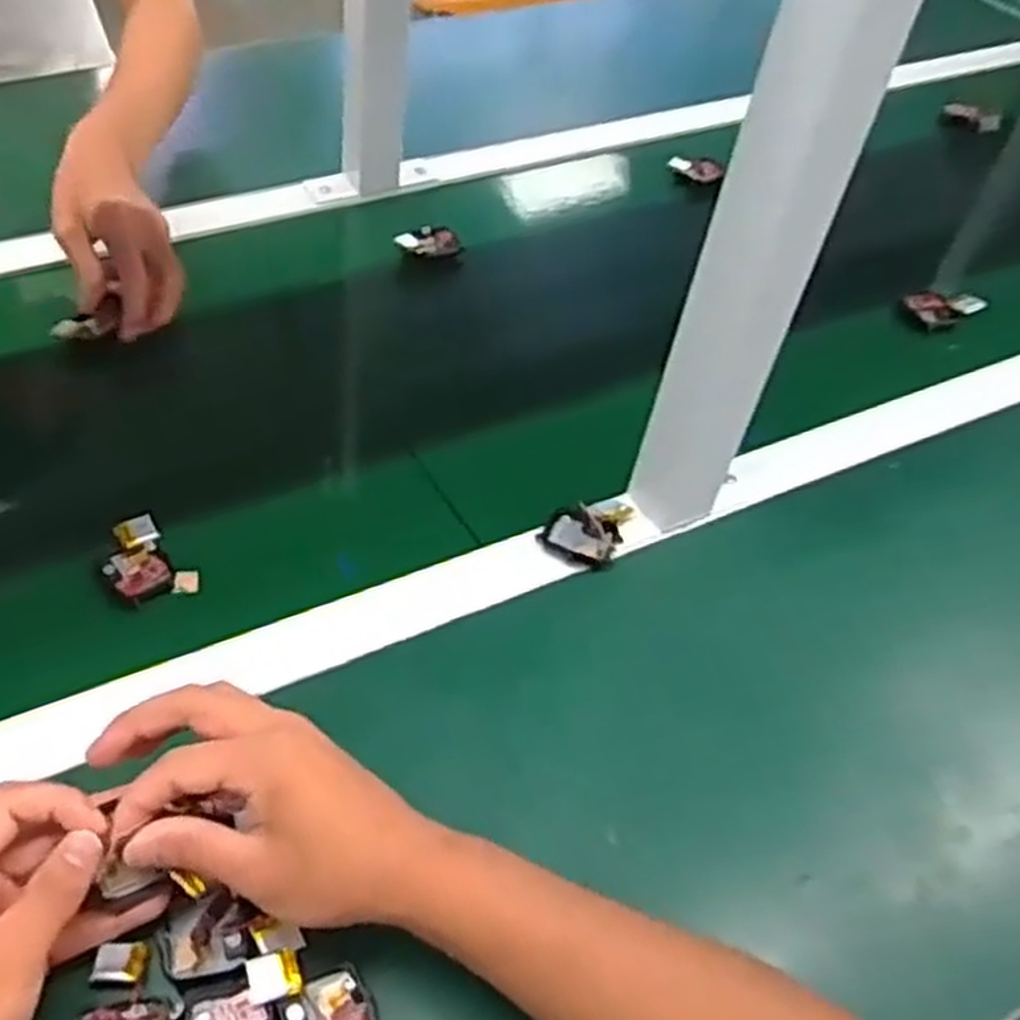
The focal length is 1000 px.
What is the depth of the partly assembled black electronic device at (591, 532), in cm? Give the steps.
Edge pixels: (537, 538), (622, 538)
Real span ≈ 5.3 cm
Span in pixels = 622 - 537 = 85 px
Depth = focal length * real span / span in pixels = 1000 * 5.3 / 85 = 62.4 cm
